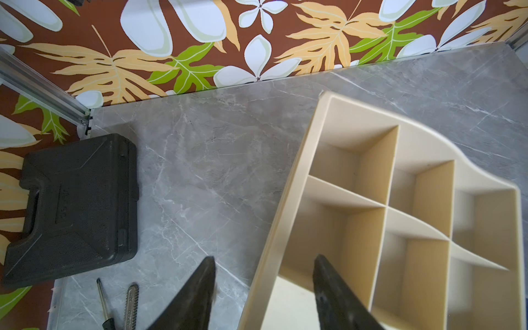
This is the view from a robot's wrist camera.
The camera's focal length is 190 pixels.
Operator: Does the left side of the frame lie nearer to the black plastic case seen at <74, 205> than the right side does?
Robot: yes
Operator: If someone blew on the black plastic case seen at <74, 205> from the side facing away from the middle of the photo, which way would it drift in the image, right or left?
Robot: right
